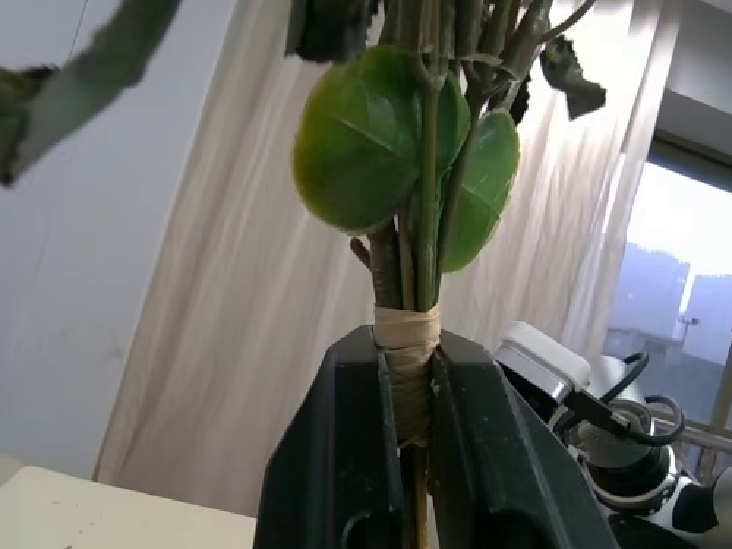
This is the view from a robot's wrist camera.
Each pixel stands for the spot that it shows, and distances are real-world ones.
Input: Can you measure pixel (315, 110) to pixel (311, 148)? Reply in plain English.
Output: Roughly 0.6 cm.
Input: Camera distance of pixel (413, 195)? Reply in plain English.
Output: Maybe 8.5 cm.
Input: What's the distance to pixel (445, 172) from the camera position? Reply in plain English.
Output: Approximately 8.6 cm.
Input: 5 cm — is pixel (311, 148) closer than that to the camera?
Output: No.
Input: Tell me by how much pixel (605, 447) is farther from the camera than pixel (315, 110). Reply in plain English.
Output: Pixel (605, 447) is 30.8 cm farther back.
